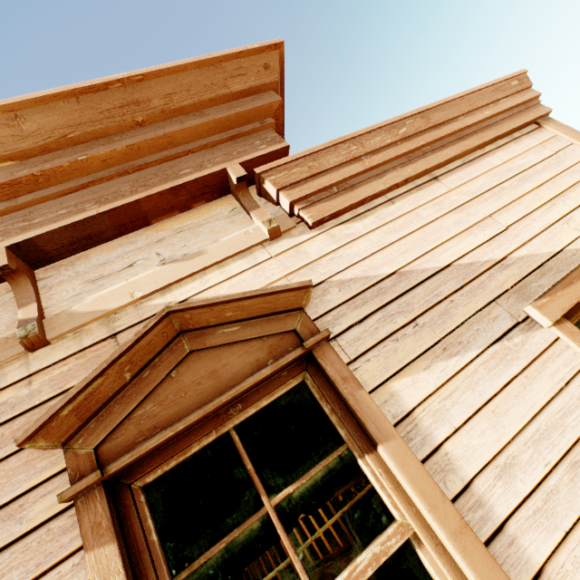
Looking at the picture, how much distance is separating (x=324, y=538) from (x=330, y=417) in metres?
7.00

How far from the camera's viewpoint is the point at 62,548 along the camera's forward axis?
1072mm

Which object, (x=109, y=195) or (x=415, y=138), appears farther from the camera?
(x=415, y=138)

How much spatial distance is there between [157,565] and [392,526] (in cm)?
93

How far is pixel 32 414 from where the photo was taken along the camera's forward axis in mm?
1314

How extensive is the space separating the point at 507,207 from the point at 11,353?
3176 mm

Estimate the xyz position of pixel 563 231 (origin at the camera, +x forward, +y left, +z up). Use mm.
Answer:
(1992, -1877, 402)

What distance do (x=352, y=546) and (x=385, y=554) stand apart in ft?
21.4

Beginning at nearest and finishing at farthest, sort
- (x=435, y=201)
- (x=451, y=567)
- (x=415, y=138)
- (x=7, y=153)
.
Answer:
(x=451, y=567), (x=7, y=153), (x=435, y=201), (x=415, y=138)

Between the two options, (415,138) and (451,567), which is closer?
(451,567)

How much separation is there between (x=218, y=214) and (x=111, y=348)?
3.51 feet

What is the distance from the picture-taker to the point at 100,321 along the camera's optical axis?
1.57 metres

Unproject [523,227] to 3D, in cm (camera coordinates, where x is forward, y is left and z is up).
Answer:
(201, -162, 44)

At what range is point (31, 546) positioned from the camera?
108 centimetres

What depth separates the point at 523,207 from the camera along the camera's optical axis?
2.12 m

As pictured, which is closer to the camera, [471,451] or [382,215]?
[471,451]

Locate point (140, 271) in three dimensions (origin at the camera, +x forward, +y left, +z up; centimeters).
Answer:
(175, 90, 11)

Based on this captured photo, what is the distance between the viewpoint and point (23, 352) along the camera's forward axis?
4.75 ft

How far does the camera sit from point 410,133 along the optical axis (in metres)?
2.34

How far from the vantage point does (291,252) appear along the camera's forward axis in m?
1.85

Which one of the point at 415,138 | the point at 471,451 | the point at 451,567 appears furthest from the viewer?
the point at 415,138

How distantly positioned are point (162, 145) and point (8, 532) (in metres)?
2.07

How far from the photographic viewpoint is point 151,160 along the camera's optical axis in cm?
191
